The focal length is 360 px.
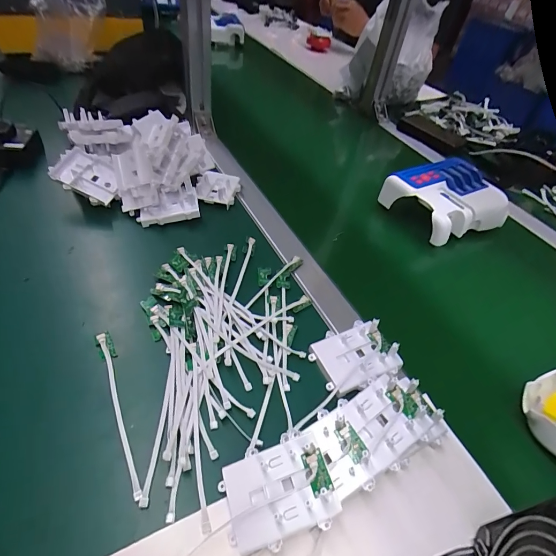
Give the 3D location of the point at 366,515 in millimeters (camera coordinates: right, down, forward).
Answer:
(71, 191, 289)

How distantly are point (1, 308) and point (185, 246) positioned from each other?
210 mm

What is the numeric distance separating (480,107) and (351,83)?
304 millimetres

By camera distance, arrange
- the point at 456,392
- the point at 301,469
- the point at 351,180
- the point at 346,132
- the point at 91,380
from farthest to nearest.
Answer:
the point at 351,180
the point at 346,132
the point at 456,392
the point at 91,380
the point at 301,469

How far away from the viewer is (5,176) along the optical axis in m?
0.496

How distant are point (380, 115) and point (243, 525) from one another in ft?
2.655

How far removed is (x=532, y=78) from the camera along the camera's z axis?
2.165 metres

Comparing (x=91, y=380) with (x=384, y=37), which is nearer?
(x=91, y=380)

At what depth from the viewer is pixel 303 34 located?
130.4 cm

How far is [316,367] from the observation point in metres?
0.374

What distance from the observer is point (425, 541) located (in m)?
0.281

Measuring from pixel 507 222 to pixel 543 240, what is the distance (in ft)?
0.211

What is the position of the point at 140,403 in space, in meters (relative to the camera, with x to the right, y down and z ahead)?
(-0.129, 0.118, 0.335)

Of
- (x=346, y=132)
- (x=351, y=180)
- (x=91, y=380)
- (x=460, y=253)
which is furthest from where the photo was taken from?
(x=351, y=180)

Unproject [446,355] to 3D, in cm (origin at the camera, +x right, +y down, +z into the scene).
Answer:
(29.7, 13.6, 62.9)

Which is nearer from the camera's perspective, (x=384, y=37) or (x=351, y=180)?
(x=384, y=37)

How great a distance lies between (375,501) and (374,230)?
443 mm

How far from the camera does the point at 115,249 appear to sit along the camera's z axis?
1.521 feet

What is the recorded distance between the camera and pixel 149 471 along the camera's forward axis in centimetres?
29.2

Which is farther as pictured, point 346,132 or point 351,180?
point 351,180

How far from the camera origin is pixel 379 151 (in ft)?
3.018

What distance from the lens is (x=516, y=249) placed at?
569 millimetres

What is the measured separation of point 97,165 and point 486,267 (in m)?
0.600
